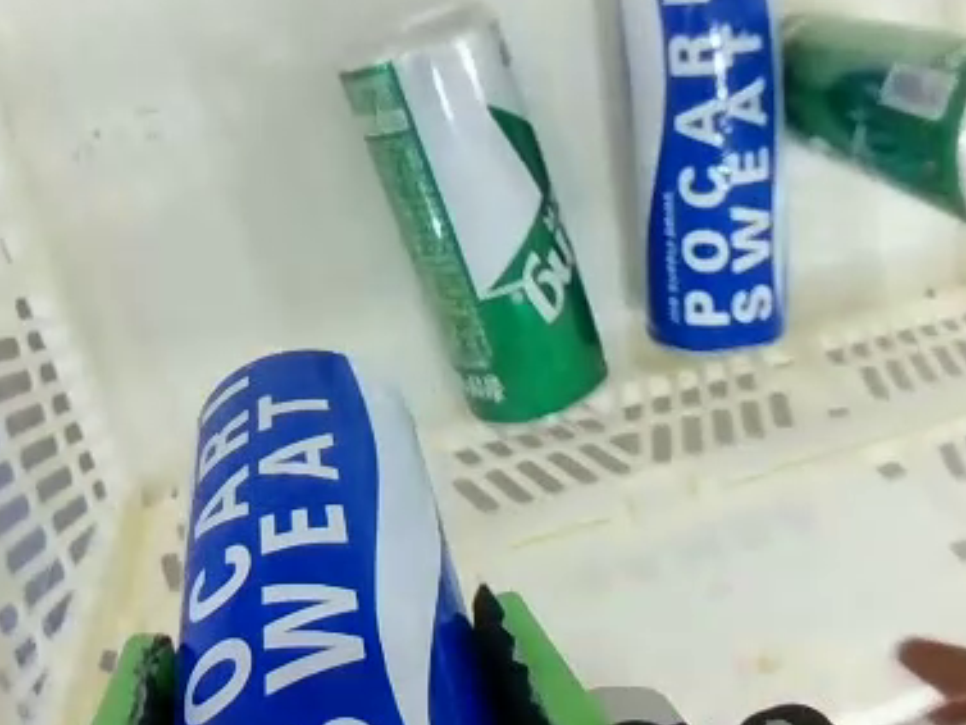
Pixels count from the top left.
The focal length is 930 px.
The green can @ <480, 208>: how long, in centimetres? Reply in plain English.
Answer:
Around 13.0 cm, longest side.
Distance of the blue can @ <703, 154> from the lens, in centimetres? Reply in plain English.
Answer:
That's 27.1 cm.
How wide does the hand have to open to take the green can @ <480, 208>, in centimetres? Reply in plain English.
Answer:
Best guess: 5.0 cm.
